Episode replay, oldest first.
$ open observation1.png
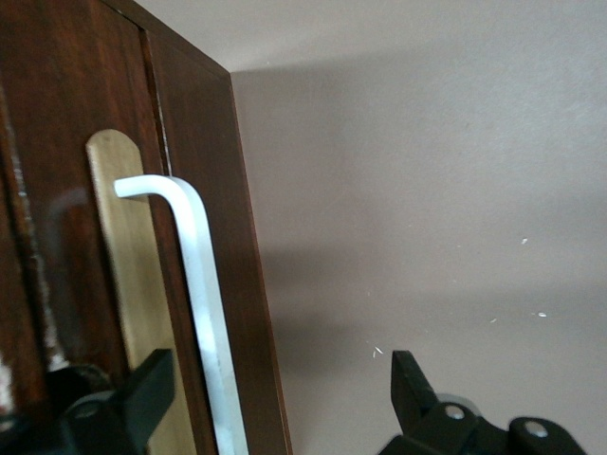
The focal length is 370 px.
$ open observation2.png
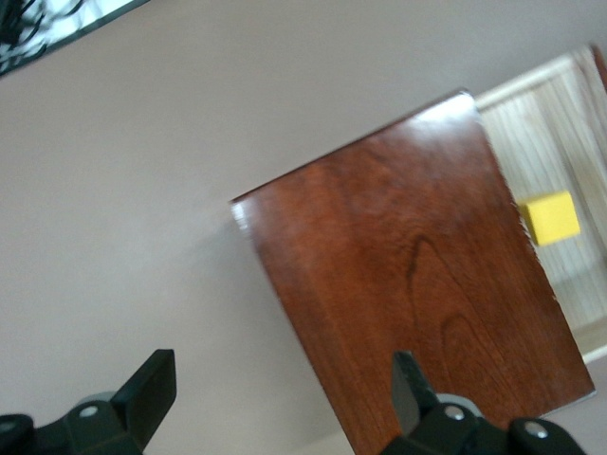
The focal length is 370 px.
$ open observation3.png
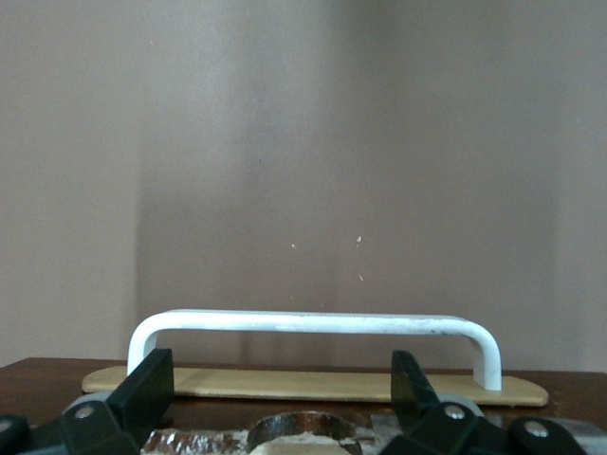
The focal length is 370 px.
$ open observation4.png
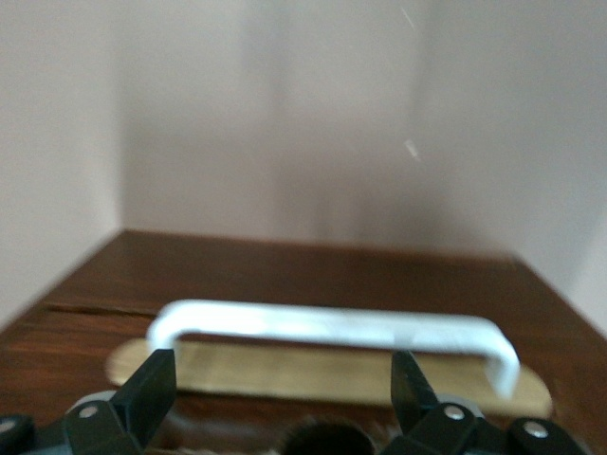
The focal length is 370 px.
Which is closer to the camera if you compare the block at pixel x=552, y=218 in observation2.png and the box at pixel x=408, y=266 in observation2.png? box
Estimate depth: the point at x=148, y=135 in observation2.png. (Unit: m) 0.583
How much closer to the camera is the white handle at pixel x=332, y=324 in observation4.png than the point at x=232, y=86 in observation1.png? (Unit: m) 0.135
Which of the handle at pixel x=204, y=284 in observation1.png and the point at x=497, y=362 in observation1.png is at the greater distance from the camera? point at x=497, y=362 in observation1.png
